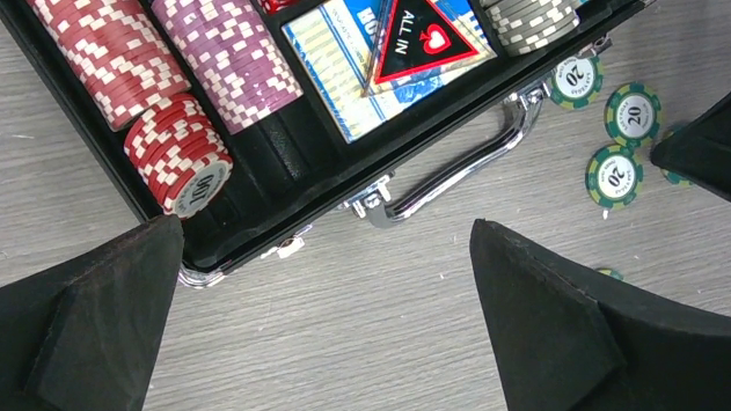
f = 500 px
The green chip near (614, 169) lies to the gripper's right.
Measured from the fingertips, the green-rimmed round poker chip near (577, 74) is 22.4 centimetres away.
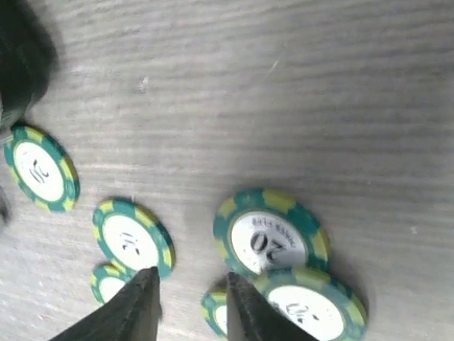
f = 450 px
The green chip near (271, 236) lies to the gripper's right.
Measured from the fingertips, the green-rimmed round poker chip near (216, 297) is 3.2 centimetres away.
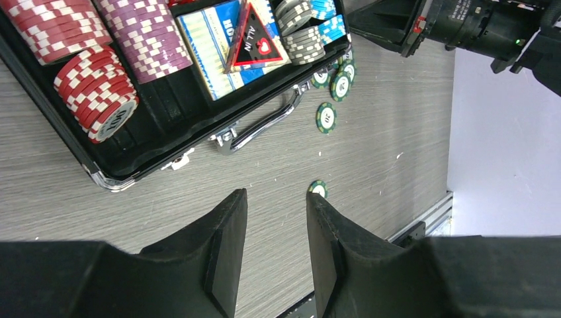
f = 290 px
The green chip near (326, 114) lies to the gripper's right.
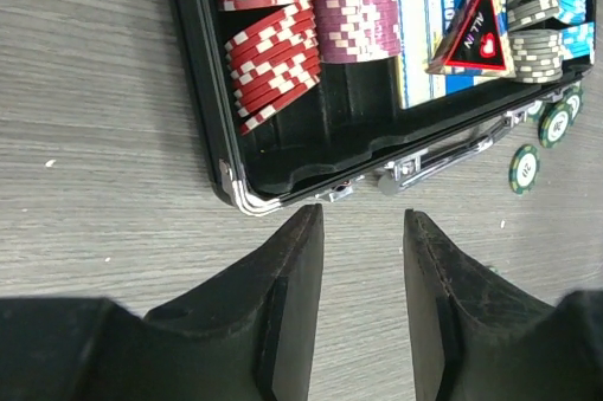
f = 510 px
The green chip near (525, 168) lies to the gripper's right.
